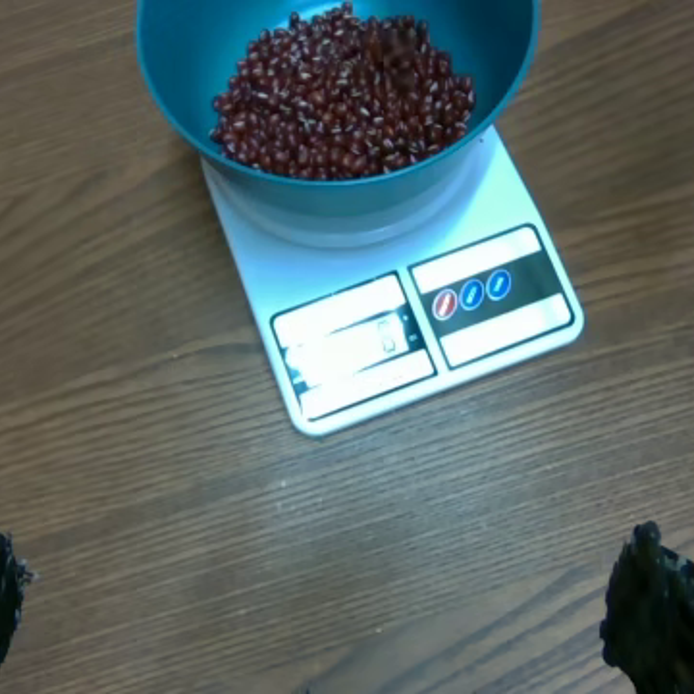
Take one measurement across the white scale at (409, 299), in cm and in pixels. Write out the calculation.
Physical span ≈ 15.1 cm
Opposite edges: (252, 304), (533, 202)
Span in pixels = √((533 − 252)² + (304 − 202)²) = 299 px
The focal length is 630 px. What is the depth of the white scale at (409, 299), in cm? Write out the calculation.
Depth = focal length × physical span ÷ span in pixels = 630 × 15.1 ÷ 299 = 31.8 cm
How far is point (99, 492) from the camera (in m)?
0.31
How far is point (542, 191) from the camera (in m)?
0.34
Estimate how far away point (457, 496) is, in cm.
30.1
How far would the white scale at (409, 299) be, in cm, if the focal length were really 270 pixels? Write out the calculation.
Depth = focal length × physical span ÷ span in pixels = 270 × 15.1 ÷ 299 = 13.6 cm
